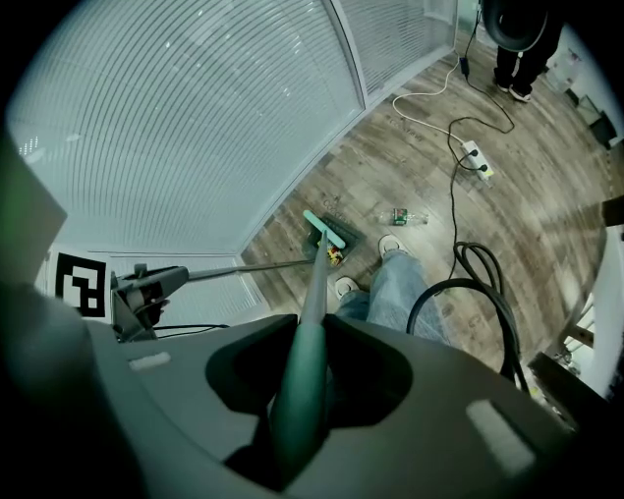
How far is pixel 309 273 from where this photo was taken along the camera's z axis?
79.1 centimetres

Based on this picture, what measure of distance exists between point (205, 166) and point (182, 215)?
0.816ft

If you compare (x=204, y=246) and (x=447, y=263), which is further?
(x=204, y=246)

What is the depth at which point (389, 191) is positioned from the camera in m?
0.622

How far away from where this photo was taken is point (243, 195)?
0.692m

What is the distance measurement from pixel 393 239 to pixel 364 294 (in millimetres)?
279

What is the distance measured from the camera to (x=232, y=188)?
0.612 m

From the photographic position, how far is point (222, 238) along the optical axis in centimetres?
81.7

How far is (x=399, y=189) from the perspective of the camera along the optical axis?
0.602 m

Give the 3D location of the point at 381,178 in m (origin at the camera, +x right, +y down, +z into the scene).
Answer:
(0.336, -0.342, 0.636)

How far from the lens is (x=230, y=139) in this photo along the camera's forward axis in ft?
1.426

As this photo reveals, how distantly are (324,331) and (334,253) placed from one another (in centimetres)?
61.7

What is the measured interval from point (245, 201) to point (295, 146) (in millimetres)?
381

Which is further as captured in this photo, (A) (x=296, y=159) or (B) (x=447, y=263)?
(A) (x=296, y=159)

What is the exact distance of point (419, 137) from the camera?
0.543 metres

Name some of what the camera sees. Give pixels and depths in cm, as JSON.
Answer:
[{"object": "teal broom handle", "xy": [310, 323], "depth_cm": 9.4}]

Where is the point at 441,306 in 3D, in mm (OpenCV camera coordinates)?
(572, 258, 512)

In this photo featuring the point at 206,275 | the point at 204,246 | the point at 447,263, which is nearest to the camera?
the point at 206,275
